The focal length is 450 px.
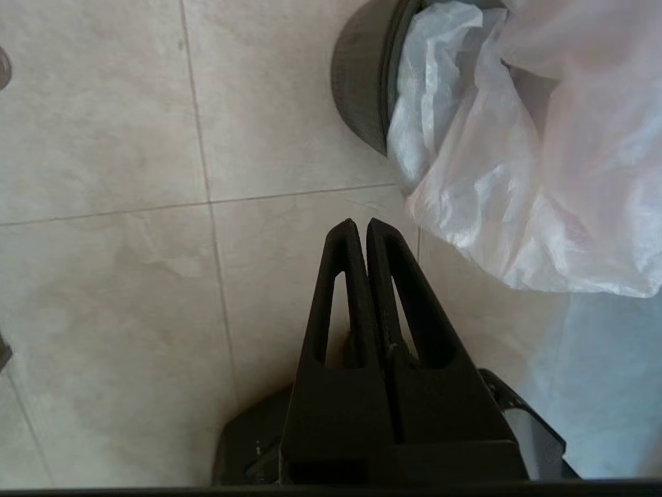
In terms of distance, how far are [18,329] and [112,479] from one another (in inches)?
12.48

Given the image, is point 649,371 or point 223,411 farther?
point 649,371

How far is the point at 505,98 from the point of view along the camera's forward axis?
0.37 m

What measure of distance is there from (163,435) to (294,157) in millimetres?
504

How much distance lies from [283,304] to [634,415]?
0.85 m

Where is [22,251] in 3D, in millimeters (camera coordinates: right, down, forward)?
(-406, 4, 581)

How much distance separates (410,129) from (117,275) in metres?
0.47

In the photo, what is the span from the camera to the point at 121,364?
672mm

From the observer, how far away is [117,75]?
0.54m

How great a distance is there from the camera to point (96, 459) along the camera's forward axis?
2.378ft

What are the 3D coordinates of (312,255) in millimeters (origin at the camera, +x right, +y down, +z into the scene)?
(-30, 11, 683)

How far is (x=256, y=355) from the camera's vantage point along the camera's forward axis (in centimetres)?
72.1

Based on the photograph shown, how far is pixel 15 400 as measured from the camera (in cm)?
65.3

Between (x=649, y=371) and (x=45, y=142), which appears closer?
(x=45, y=142)

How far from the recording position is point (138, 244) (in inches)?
24.09

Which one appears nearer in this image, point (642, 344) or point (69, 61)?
point (69, 61)

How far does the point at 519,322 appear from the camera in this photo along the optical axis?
0.84 m
